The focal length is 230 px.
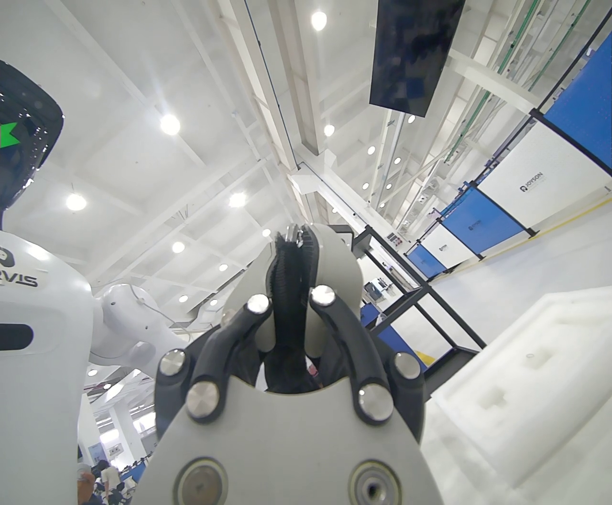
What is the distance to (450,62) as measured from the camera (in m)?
2.75

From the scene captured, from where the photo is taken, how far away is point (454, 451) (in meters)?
0.31

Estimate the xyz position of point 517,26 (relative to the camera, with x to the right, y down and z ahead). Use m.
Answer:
(3.670, -3.565, 3.131)

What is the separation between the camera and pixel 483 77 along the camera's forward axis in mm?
2536

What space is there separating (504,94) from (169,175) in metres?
5.04

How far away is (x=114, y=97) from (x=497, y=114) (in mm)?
6349

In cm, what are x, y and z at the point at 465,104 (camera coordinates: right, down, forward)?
(347.0, -282.7, 431.6)

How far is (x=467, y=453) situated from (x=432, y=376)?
2.896ft

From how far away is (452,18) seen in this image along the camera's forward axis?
2167 mm

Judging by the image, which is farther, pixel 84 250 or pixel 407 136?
pixel 407 136

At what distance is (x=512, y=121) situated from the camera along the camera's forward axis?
148.62 inches

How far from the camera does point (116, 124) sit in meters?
3.08

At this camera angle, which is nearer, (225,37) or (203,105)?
(225,37)

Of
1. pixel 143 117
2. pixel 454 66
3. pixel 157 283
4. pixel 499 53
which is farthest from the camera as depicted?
pixel 157 283

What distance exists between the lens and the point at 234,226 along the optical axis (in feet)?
19.27

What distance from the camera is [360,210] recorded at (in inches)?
185.58

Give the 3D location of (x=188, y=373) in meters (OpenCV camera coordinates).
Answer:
(-0.033, 0.040, 0.070)

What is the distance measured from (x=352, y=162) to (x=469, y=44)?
318.9cm

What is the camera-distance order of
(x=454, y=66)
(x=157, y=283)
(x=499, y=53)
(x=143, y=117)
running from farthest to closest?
1. (x=157, y=283)
2. (x=499, y=53)
3. (x=143, y=117)
4. (x=454, y=66)

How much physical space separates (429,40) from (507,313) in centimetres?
307.1

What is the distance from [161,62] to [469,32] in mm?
4965

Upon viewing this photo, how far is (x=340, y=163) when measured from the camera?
5.80 meters

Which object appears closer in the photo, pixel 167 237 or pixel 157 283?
pixel 167 237
